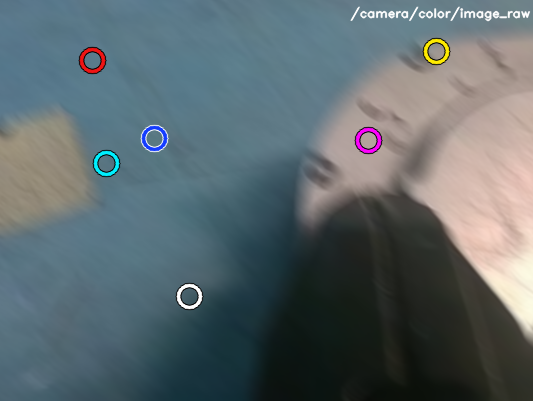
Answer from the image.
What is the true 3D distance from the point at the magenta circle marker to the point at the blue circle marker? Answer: 5.2cm
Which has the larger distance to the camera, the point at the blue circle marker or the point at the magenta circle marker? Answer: the point at the blue circle marker
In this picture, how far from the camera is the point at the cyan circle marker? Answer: 13.2cm
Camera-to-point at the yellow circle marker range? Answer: 12.9cm
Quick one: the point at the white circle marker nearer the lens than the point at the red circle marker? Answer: yes
